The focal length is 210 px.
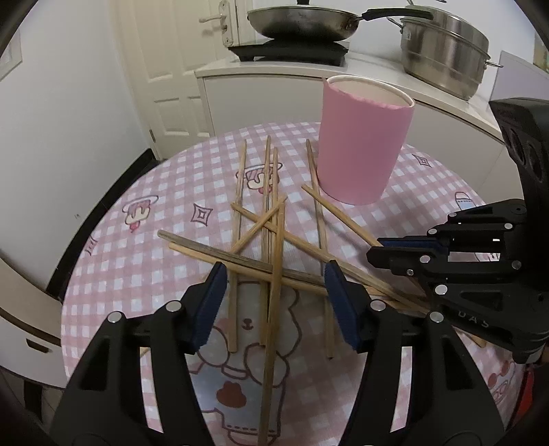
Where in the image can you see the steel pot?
(446, 51)

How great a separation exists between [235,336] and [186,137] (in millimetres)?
1385

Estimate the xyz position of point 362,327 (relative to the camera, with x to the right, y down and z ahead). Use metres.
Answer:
(0.032, 0.043, 0.066)

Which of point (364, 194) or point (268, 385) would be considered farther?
point (364, 194)

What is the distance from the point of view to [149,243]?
183 mm

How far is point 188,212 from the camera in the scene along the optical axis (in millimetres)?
207

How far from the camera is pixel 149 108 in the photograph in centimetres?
112.7

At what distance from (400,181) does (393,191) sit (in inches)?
0.95

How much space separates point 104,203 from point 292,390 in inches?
62.86

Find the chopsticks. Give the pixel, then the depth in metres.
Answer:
(275, 240), 0.177 metres

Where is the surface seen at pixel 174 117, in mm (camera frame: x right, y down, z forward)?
(-647, -602, 1148)

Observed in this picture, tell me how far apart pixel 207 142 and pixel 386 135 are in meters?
0.243

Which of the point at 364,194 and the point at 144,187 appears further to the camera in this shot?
the point at 144,187

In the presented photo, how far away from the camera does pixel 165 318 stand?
2.54 inches

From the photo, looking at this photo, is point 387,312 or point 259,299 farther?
point 259,299

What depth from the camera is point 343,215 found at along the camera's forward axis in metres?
0.171

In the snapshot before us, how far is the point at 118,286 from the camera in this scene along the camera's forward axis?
15.1 centimetres

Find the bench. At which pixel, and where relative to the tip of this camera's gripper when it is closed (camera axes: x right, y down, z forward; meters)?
[165,220], offset (-0.116, -0.026, 0.070)

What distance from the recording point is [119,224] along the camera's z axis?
199 millimetres

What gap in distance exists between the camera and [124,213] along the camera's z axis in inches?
8.27
